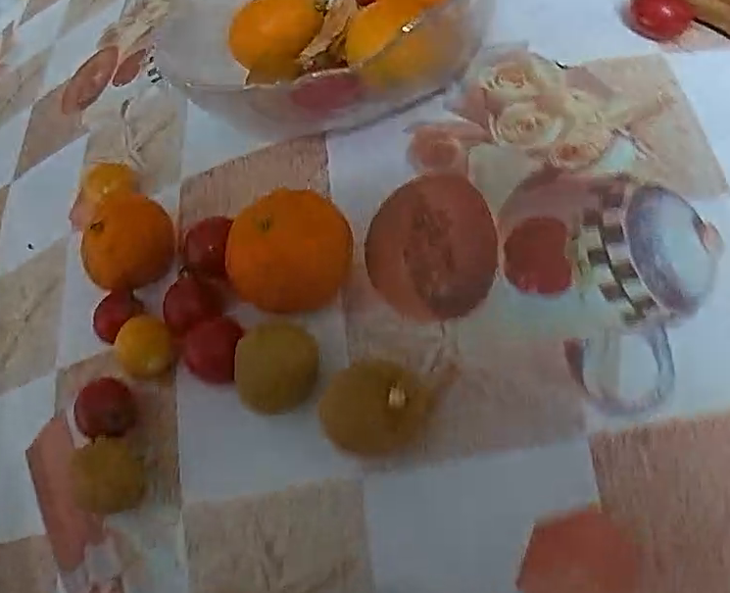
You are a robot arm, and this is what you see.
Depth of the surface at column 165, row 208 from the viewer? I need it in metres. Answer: around 0.238 metres
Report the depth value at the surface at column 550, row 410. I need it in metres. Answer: around 0.155 metres
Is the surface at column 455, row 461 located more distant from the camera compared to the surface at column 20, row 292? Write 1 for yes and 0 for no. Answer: 0
